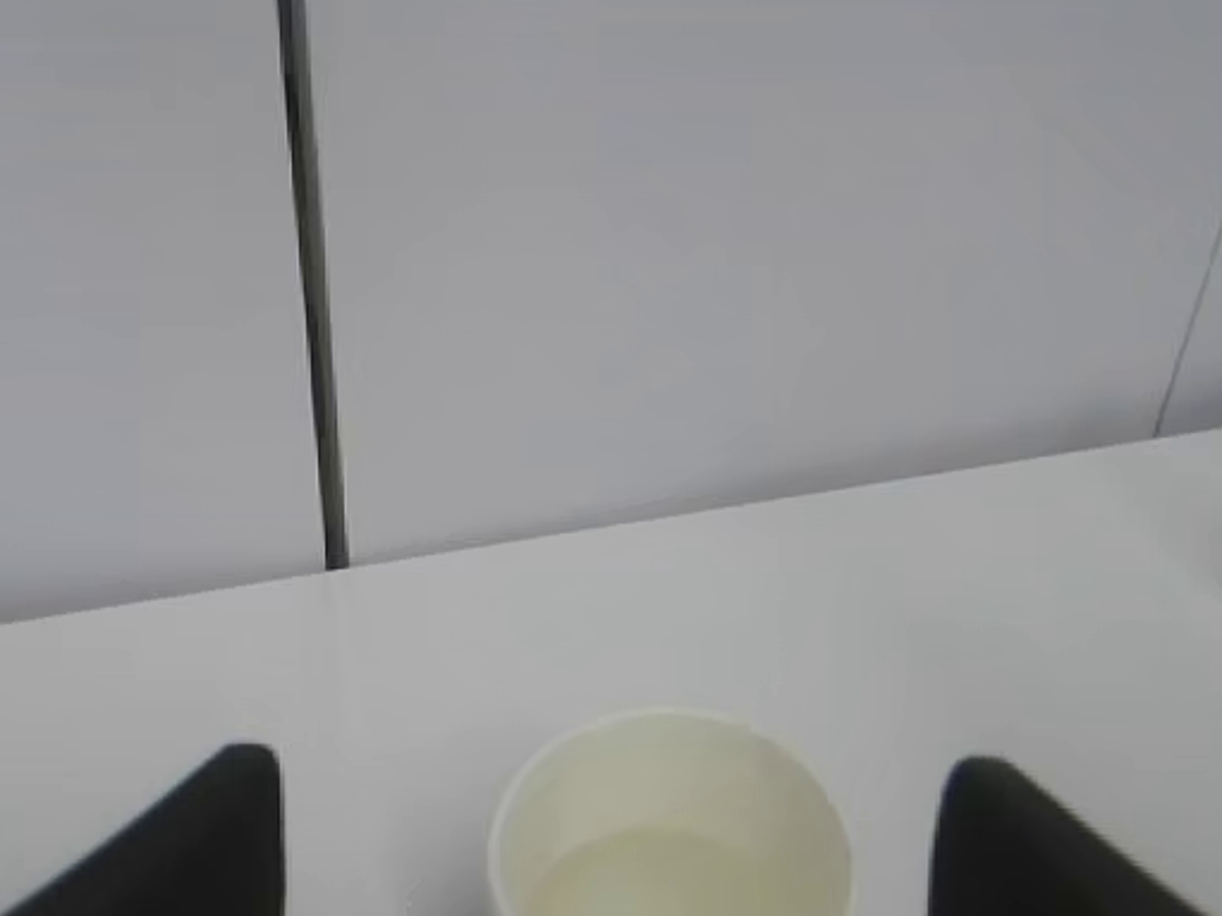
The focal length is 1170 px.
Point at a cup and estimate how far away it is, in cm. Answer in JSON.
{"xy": [670, 862], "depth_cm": 27.4}
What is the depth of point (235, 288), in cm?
39.2
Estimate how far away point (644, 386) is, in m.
0.464
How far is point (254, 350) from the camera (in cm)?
40.4
